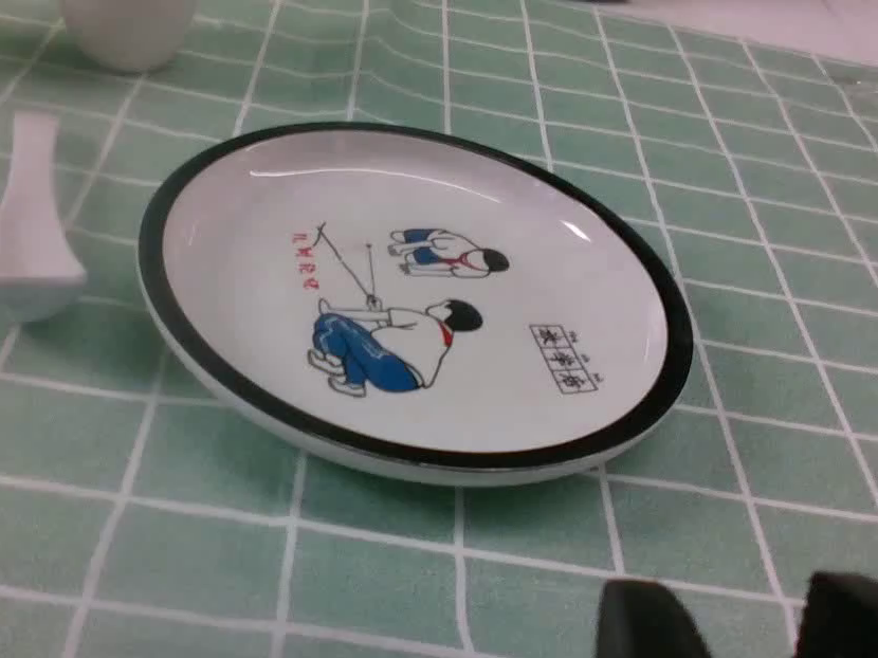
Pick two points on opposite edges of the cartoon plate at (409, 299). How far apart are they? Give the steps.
Physical span ≈ 18.6 cm
Opposite edges: (140, 237), (686, 373)
Apparent span = √((686 − 140)² + (373 − 237)²) = 563 px
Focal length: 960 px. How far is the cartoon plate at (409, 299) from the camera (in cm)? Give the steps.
Distance = focal length × physical span ÷ apparent span = 960 × 18.6 ÷ 563 = 31.7 cm
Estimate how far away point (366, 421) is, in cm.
29.6
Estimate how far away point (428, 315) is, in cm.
34.2
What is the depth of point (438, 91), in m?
0.48
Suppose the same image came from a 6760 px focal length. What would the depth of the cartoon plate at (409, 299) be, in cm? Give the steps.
Distance = focal length × physical span ÷ apparent span = 6760 × 18.6 ÷ 563 = 223.3 cm
